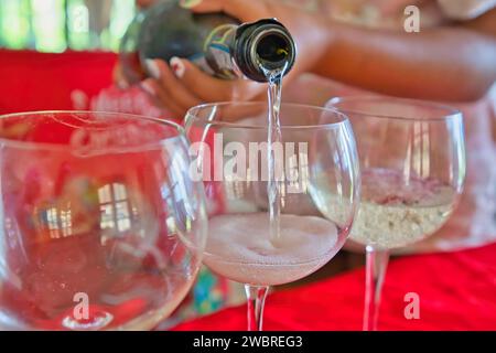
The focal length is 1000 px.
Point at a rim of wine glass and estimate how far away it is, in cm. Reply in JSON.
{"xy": [265, 126], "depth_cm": 50.4}
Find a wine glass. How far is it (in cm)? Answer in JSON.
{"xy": [402, 177], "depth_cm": 62.4}
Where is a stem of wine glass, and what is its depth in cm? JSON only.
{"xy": [374, 285], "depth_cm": 64.4}
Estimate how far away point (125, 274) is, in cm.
44.5
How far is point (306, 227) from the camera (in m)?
0.523
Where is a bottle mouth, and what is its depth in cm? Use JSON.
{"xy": [263, 49], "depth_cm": 50.5}
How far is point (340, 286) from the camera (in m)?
0.729
